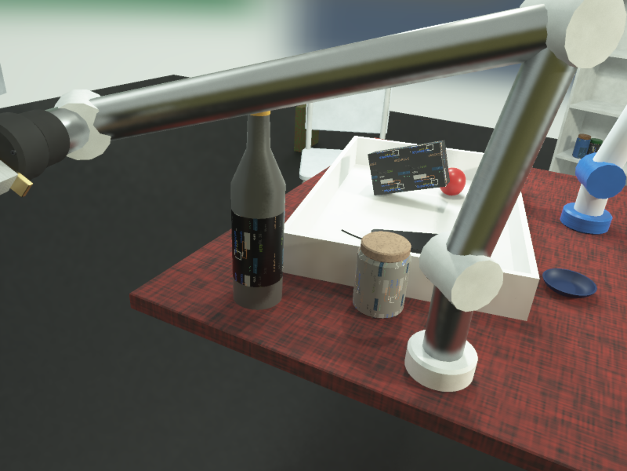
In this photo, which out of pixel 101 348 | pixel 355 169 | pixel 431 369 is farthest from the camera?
pixel 101 348

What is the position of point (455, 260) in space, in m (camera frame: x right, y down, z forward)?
(0.157, 0.027, 0.564)

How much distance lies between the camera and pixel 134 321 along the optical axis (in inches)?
80.39

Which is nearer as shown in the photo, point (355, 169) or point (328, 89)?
point (328, 89)

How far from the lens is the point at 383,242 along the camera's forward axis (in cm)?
73.2

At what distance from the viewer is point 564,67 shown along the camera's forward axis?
485 millimetres

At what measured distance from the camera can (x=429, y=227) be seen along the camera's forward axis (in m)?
1.040

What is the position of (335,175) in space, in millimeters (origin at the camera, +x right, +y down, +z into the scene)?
(50, -134, 1143)

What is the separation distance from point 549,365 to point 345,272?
32.1cm

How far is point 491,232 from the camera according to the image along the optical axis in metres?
0.552

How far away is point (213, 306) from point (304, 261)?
16.7 cm

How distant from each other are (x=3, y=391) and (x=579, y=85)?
9.029 feet

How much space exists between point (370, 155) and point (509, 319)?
19.58 inches

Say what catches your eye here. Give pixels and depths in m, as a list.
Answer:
- box (409, 168): 1.101 m
- bottle (258, 220): 0.693 m
- bowl (569, 282): 0.871 m
- jar (382, 275): 0.716 m

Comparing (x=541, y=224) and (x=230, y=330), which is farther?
(x=541, y=224)

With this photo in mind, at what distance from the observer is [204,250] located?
91.0 cm

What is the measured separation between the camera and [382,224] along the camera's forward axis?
1038 mm

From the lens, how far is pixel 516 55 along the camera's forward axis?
493 mm
